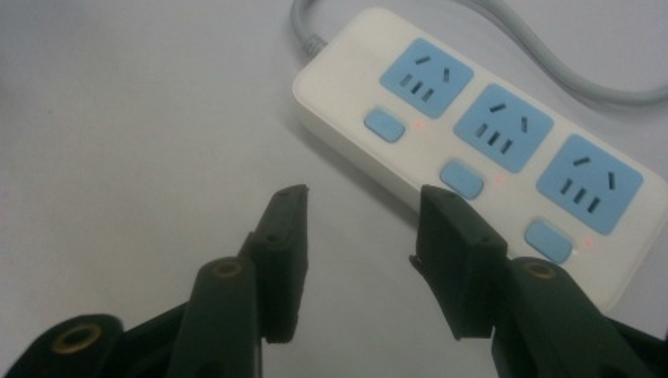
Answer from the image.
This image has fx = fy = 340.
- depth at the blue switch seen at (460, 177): 14.8 cm
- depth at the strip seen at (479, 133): 15.3 cm
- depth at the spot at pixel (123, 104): 19.9 cm
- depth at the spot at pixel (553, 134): 15.1 cm
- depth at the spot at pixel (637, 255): 13.5 cm
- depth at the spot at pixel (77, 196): 18.3 cm
